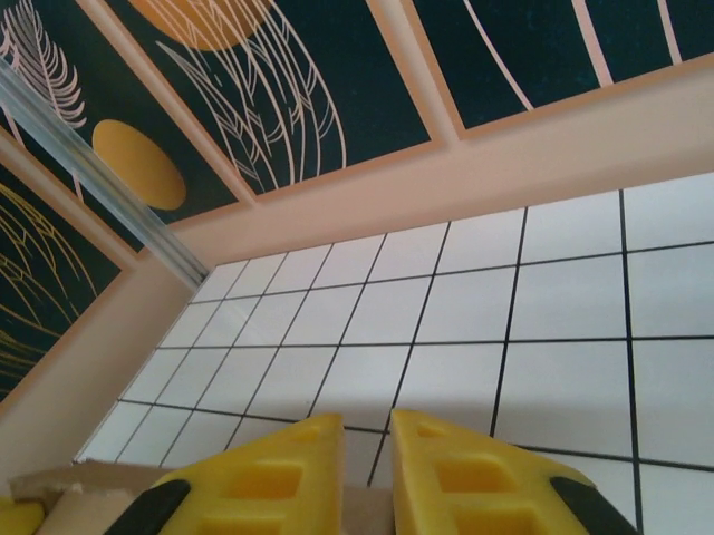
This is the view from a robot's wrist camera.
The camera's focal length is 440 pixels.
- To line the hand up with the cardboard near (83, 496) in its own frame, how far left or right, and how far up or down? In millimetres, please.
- 190 mm to the left, then 198 mm down
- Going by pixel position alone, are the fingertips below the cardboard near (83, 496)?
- no
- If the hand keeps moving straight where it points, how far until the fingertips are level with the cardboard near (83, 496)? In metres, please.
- 0.130 m
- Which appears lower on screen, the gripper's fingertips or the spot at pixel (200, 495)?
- the spot at pixel (200, 495)
